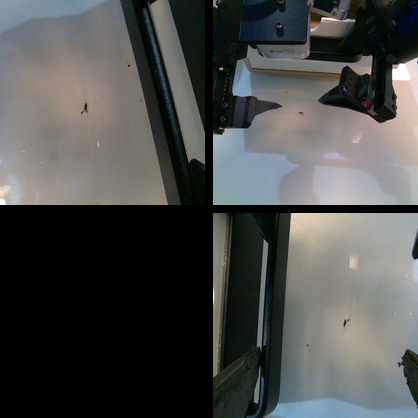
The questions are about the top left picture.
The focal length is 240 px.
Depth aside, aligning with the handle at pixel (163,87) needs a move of twenty-nine millimetres to the right and thirty-three millimetres up.
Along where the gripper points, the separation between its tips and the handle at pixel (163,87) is eight millimetres.
